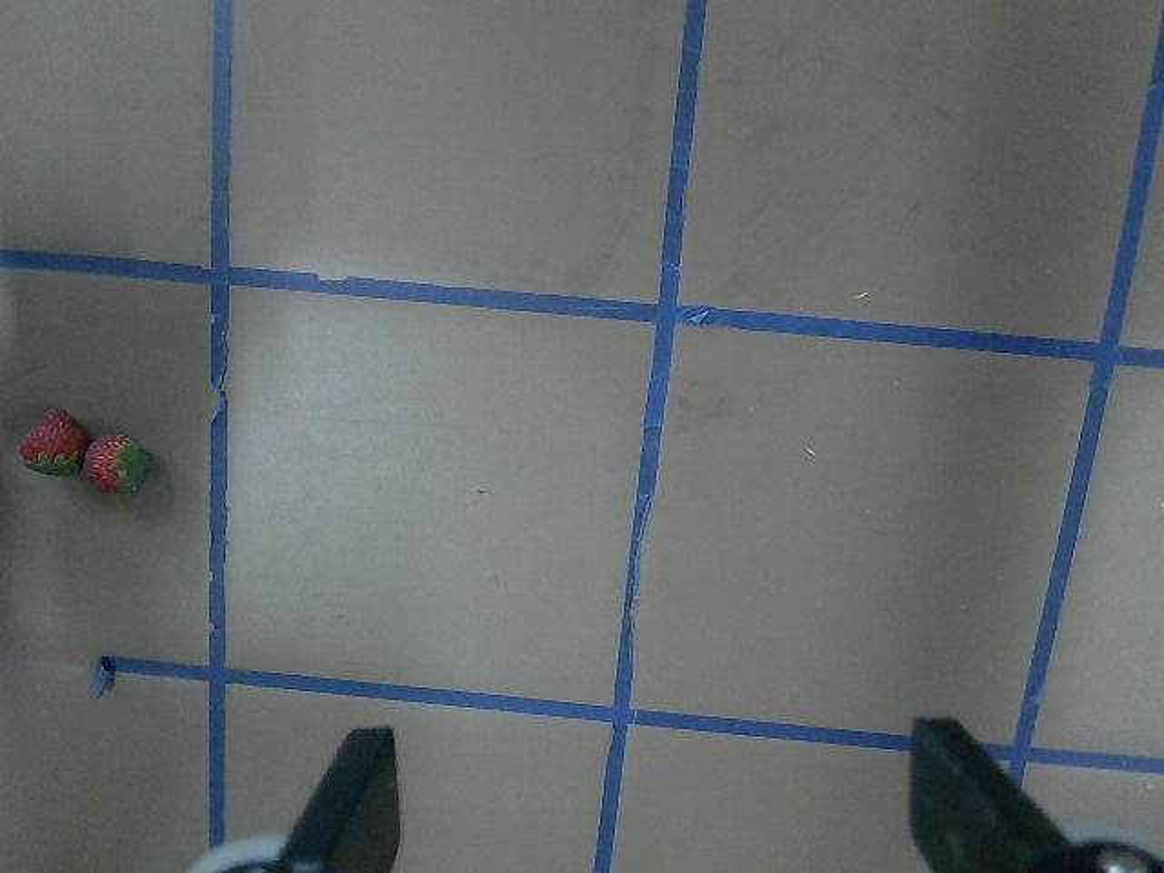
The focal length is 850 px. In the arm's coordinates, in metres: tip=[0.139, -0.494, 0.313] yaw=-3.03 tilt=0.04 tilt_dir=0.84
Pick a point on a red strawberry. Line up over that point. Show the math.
Red strawberry: at (55, 446)
Where the gripper would land: (629, 466)
Error right in the image: about -0.312 m
Error up in the image: about 0.021 m
Image right, in the arm's axes = (cos(yaw), sin(yaw)) = (cos(-3.03), sin(-3.03)) = (-0.994, -0.111)
Image up, in the arm's axes = (-sin(yaw), cos(yaw)) = (0.111, -0.994)
Move = error right * image right + error up * image up = -0.312 * (-0.994, -0.111) + 0.021 * (0.111, -0.994) = (0.312, 0.014) m
New position = tip + move = (0.139, -0.494) + (0.312, 0.014) = (0.451, -0.480) m
Distance to move = sqrt(0.312^2 + 0.014^2) = 0.312 m
Lined up before the move (within 0.02 m)? 0.312 >= 0.02, so no
